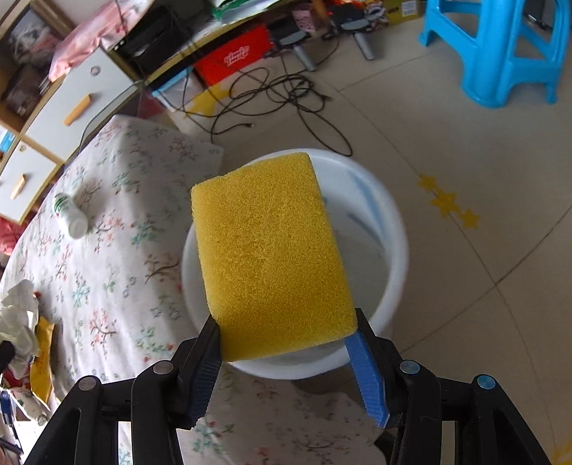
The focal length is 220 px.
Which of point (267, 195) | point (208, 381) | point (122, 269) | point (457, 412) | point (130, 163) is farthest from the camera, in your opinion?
point (130, 163)

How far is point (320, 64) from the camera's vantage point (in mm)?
560

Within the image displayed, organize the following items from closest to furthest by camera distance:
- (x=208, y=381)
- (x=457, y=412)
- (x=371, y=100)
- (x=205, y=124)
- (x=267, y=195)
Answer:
(x=457, y=412)
(x=208, y=381)
(x=267, y=195)
(x=371, y=100)
(x=205, y=124)

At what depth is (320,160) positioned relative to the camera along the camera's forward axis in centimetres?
17.9

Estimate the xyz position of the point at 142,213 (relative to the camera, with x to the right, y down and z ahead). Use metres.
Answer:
(-0.148, -0.020, 0.221)

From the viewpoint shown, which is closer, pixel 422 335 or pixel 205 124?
pixel 422 335

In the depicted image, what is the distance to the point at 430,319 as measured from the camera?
317 millimetres

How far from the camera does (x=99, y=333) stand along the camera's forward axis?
184mm

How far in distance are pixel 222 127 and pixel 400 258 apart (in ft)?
1.886

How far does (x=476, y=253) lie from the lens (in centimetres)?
32.1

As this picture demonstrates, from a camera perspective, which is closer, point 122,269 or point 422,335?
point 122,269

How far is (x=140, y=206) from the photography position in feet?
0.737

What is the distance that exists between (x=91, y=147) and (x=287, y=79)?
0.507 m

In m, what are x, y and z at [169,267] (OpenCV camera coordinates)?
(-0.104, 0.031, 0.199)

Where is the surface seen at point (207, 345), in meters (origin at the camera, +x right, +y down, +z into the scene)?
(-0.030, 0.043, 0.083)

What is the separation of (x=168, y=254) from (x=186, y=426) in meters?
0.179

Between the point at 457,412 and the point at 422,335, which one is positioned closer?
the point at 457,412

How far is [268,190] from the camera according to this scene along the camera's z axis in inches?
4.33

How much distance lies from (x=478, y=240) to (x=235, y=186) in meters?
0.414

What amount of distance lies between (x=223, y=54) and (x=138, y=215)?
627mm

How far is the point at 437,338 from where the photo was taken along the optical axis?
0.304m

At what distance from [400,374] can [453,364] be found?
35.4 cm

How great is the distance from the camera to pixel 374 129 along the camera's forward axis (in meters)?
0.448
